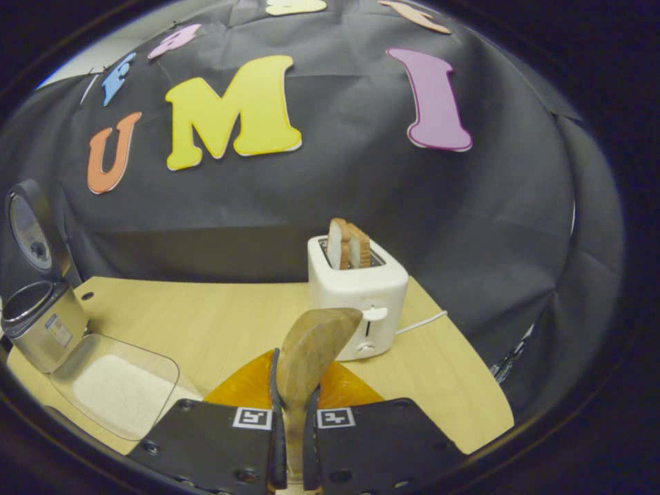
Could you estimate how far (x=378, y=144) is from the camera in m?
0.40

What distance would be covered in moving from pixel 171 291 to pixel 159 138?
1.604 feet

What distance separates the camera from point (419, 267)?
550 mm

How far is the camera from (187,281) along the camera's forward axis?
1.832 feet

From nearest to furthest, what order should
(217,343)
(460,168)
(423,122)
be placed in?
(217,343) → (423,122) → (460,168)

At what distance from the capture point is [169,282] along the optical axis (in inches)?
20.96

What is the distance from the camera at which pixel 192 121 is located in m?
0.39

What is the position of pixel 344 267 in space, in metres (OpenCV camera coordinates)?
(0.022, 0.034, 0.340)

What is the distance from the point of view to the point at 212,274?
54.5cm

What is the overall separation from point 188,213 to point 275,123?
1.036ft

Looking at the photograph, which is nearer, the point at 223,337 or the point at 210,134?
the point at 223,337

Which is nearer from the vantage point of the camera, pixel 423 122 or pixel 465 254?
pixel 423 122

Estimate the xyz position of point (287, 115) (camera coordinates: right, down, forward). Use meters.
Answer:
(-0.072, -0.312, 0.389)

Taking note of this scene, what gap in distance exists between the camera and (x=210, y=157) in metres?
0.43

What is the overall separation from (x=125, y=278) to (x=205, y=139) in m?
0.63

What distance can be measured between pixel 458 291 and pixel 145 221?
2.855 feet

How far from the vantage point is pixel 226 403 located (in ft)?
0.20

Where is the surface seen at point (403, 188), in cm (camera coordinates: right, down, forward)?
(15.7, -13.9, 44.1)

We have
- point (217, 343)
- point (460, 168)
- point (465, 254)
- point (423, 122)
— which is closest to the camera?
point (217, 343)

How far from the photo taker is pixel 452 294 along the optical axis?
0.52 meters

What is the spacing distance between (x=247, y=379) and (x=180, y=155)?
576mm

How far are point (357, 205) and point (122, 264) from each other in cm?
77.2
